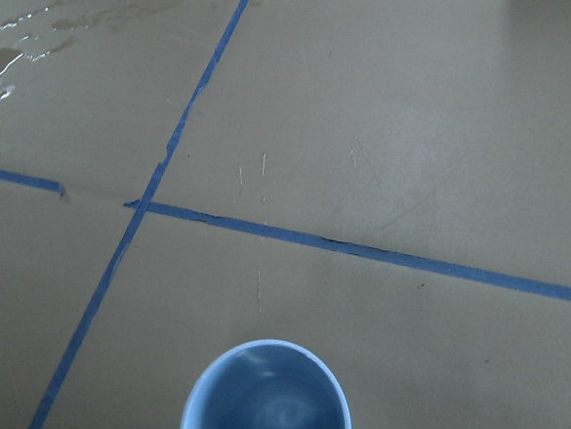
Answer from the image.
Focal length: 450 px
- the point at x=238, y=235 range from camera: 37cm.
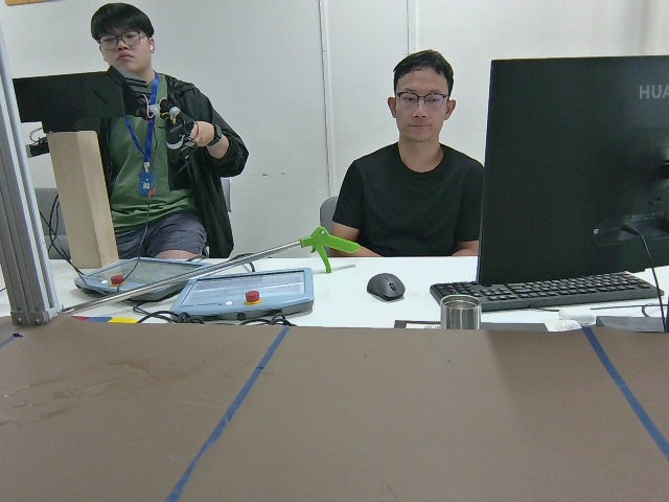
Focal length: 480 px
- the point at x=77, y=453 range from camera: 44cm.
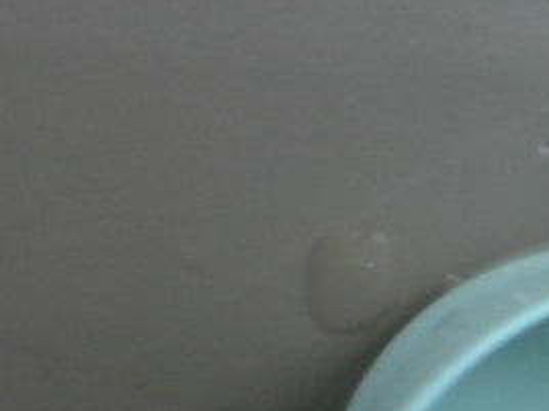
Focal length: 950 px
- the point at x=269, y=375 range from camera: 18cm.
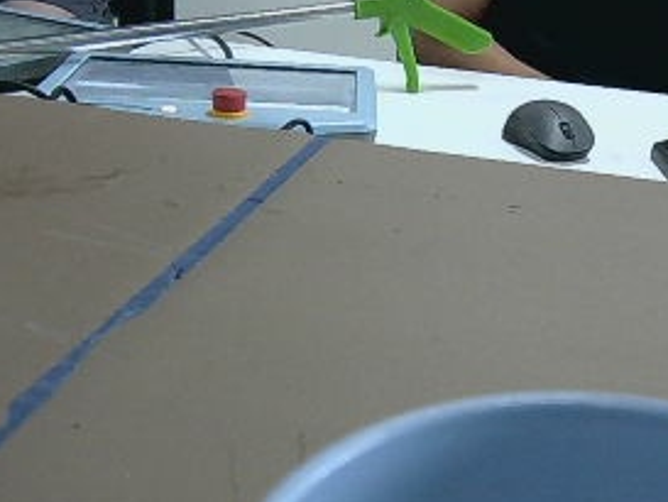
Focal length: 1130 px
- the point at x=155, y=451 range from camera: 35cm.
